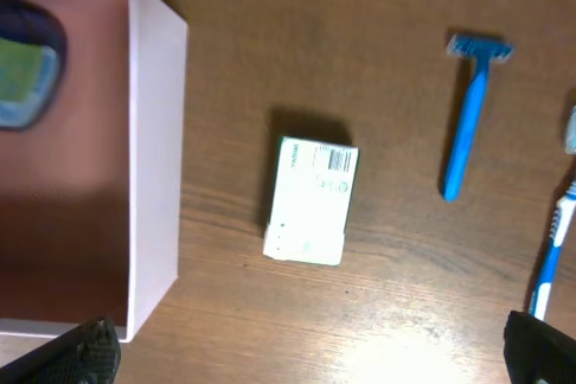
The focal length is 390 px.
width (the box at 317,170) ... 2.0 inches
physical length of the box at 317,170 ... 3.3 inches
